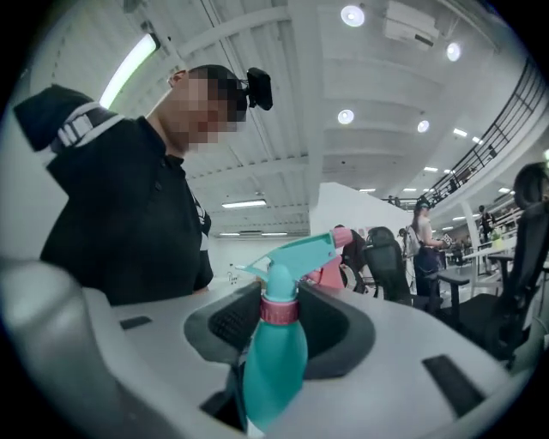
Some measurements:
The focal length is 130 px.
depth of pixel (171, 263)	23.8 centimeters.
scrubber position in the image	Not in frame.
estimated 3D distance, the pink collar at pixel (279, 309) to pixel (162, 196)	33.4 centimeters.
